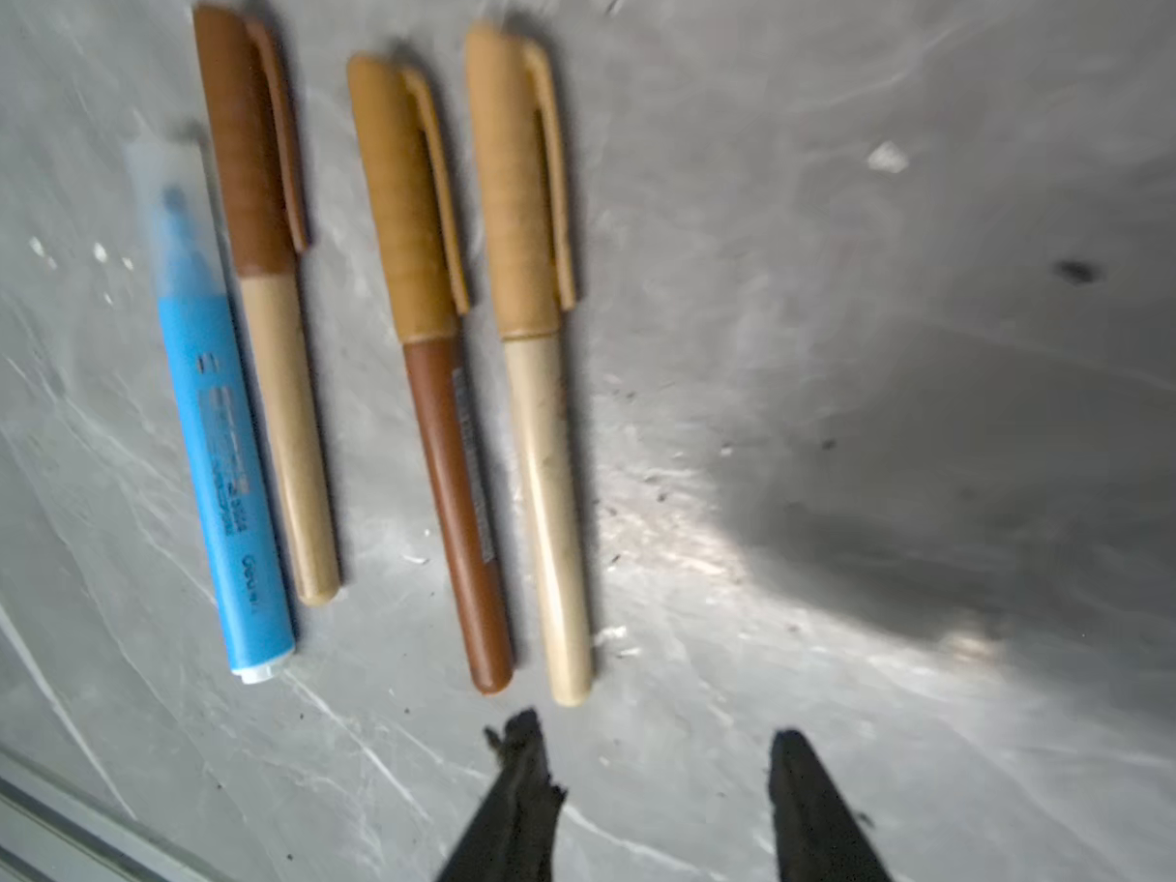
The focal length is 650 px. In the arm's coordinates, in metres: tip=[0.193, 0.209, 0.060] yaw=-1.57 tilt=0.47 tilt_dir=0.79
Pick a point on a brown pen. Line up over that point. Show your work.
Brown pen: pixel (396, 125)
Spot straight below the gripper: (726, 614)
Offset right in the picture ≈ -0.071 m
Offset up in the picture ≈ 0.098 m
Picture right, in the arm's axes = (cos(yaw), sin(yaw)) = (cos(-1.57), sin(-1.57)) = (0.001, -1.000)
Picture up, in the arm's axes = (-sin(yaw), cos(yaw)) = (1.000, 0.001)
Move = offset right * picture right + offset up * picture up = -0.071 * (0.001, -1.000) + 0.098 * (1.000, 0.001) = (0.098, 0.071) m
New position = tip + move = (0.193, 0.209) + (0.098, 0.071) = (0.291, 0.280) m
Distance to move = sqrt(0.098^2 + 0.071^2) = 0.121 m
Lined up already (within 0.02 m)? 0.121 >= 0.02, so no
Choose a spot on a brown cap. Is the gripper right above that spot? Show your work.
Brown cap: pixel (242, 68)
Spot straight below the gripper: (726, 614)
Offset right in the picture ≈ -0.113 m
Offset up in the picture ≈ 0.113 m
Picture right, in the arm's axes = (cos(yaw), sin(yaw)) = (cos(-1.57), sin(-1.57)) = (0.001, -1.000)
Picture up, in the arm's axes = (-sin(yaw), cos(yaw)) = (1.000, 0.001)
Move = offset right * picture right + offset up * picture up = -0.113 * (0.001, -1.000) + 0.113 * (1.000, 0.001) = (0.113, 0.113) m
New position = tip + move = (0.193, 0.209) + (0.113, 0.113) = (0.306, 0.322) m
Distance to move = sqrt(0.113^2 + 0.113^2) = 0.160 m
Lined up (within 0.02 m)? 0.160 >= 0.02, so no
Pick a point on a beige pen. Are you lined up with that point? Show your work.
Beige pen: pixel (507, 64)
Spot straight below the gripper: (726, 614)
Offset right in the picture ≈ -0.044 m
Offset up in the picture ≈ 0.107 m
Picture right, in the arm's axes = (cos(yaw), sin(yaw)) = (cos(-1.57), sin(-1.57)) = (0.001, -1.000)
Picture up, in the arm's axes = (-sin(yaw), cos(yaw)) = (1.000, 0.001)
Move = offset right * picture right + offset up * picture up = -0.044 * (0.001, -1.000) + 0.107 * (1.000, 0.001) = (0.107, 0.044) m
New position = tip + move = (0.193, 0.209) + (0.107, 0.044) = (0.300, 0.253) m
Distance to move = sqrt(0.107^2 + 0.044^2) = 0.116 m
Lined up (within 0.02 m)? 0.116 >= 0.02, so no
